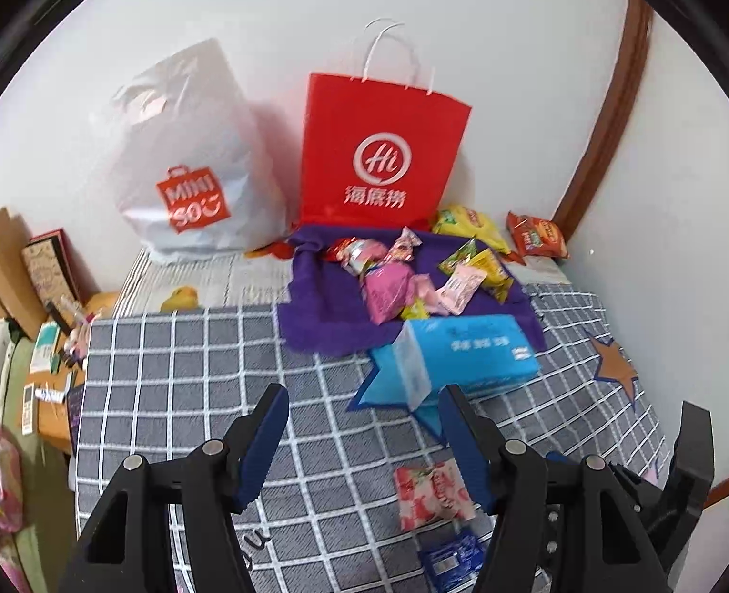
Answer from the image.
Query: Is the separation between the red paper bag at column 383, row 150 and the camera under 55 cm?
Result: Yes
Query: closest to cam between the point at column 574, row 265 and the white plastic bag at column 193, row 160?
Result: The nearer one is the white plastic bag at column 193, row 160.
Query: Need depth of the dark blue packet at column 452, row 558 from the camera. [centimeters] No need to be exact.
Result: Depth: 17 cm.
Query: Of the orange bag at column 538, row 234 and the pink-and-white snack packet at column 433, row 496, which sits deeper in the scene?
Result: I think the orange bag.
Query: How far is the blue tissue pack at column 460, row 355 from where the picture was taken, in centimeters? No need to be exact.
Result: I'd estimate 28 cm.
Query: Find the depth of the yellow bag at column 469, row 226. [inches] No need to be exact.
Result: I'd say 21 in.
